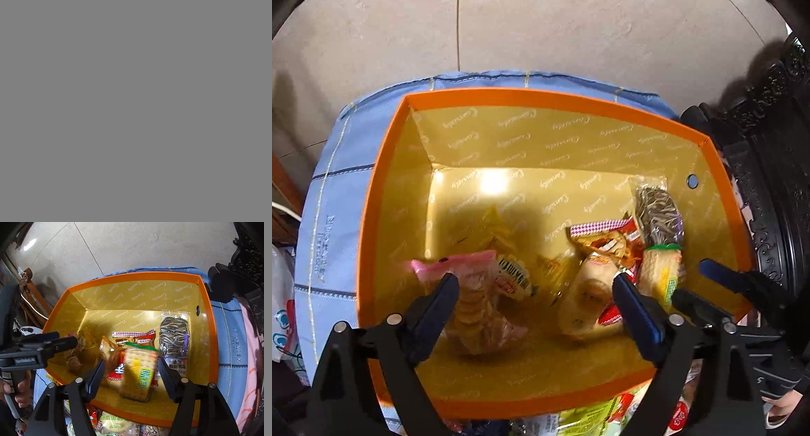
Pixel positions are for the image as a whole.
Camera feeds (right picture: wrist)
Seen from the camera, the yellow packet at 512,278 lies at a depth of 16.5 cm.
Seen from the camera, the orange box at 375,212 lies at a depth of 10.2 cm.
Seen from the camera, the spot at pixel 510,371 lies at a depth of 13.6 cm.
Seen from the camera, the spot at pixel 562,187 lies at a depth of 25.6 cm.
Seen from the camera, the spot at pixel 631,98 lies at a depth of 32.0 cm.
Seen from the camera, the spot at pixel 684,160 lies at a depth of 23.9 cm.
